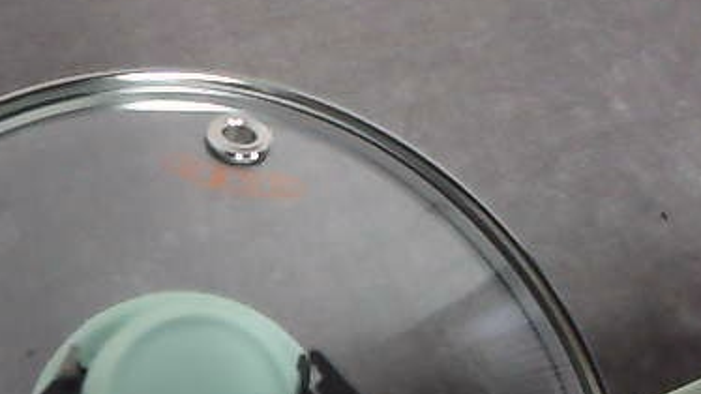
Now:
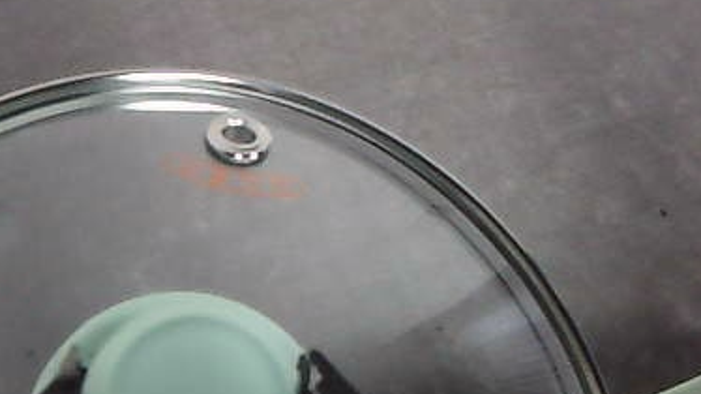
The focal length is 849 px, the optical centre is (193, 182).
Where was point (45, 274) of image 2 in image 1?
[44, 279]
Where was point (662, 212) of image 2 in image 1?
[663, 215]
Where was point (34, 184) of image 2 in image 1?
[32, 190]
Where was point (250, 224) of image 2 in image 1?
[247, 228]
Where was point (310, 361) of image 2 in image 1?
on the gripper
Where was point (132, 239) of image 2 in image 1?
[130, 244]
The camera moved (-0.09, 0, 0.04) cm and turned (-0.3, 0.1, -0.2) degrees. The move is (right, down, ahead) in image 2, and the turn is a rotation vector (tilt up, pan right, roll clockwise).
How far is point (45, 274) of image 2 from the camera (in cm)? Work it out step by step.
In image 1: (44, 279)
Lens distortion: small
Corrected for the turn = (44, 279) rotated by (0.3, -0.1, 0.2) degrees = (42, 274)
Parallax in x = 42 - 45 = -3 px, too small to triangulate
Depth ≈ 18.0 cm
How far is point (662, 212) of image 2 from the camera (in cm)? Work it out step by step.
In image 1: (663, 215)
Lens distortion: small
Corrected for the turn = (663, 215) rotated by (0.3, -0.1, 0.2) degrees = (661, 212)
Parallax in x = 661 - 662 = -1 px, too small to triangulate
Depth ≈ 47.3 cm
